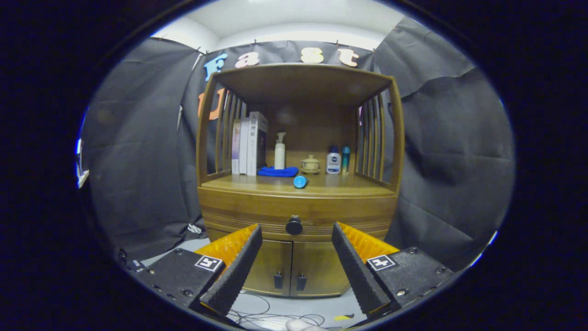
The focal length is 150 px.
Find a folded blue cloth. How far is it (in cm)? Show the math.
Location: (277, 172)
Endpoints: (257, 171), (298, 171)
Size in pixels = 298 − 257 = 41 px
Actual size ≈ 16.0 cm
Depth = focal length × actual size / size in pixels = 150 × 16.0 / 41 = 58.5 cm
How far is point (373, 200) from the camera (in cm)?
33.1
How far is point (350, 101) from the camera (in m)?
0.579
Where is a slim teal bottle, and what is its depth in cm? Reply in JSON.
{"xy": [345, 159], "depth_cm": 65.3}
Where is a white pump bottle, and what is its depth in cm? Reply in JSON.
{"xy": [280, 151], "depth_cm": 66.0}
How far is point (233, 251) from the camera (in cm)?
8.7
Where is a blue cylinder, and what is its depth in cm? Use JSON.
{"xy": [300, 181], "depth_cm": 40.8}
